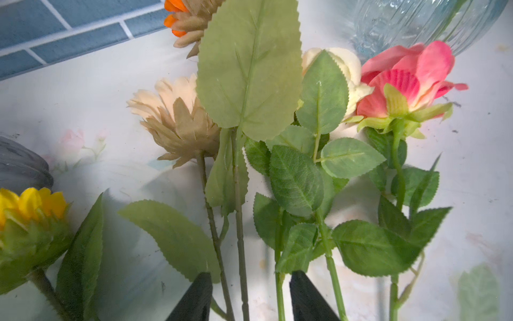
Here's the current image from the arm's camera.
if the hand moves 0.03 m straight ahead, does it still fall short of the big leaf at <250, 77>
yes
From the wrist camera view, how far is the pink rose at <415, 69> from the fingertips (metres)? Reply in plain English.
Close to 0.18 m.
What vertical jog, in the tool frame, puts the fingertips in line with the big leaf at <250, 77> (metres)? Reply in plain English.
Shift 0.09 m up to line up.
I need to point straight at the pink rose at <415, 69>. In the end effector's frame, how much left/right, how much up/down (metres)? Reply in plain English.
It's 0.12 m right and 0.09 m up.
